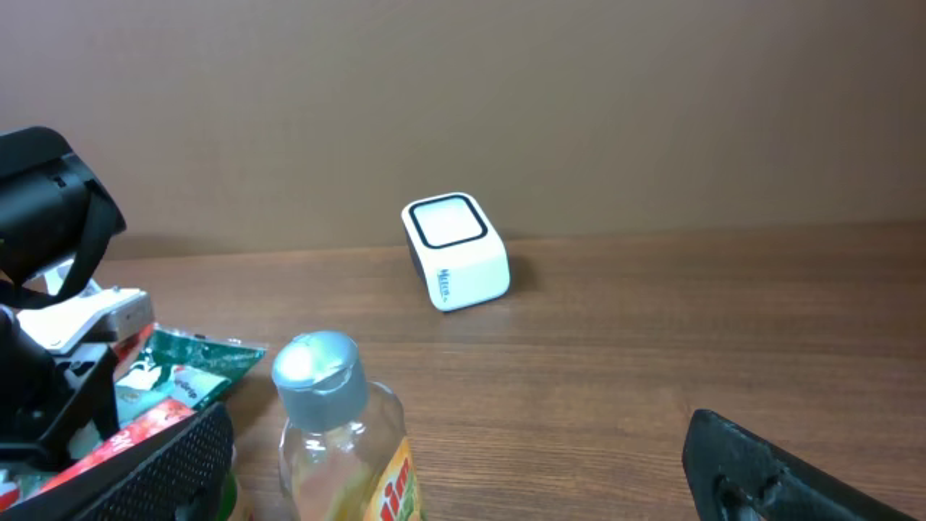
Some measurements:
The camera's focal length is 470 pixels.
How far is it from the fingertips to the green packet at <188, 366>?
about 367 millimetres
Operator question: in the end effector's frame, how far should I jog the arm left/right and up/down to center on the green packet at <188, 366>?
left: 223 millimetres, down: 168 millimetres
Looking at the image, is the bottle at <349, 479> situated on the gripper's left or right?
left
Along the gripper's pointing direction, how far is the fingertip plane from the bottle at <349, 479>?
about 53 millimetres
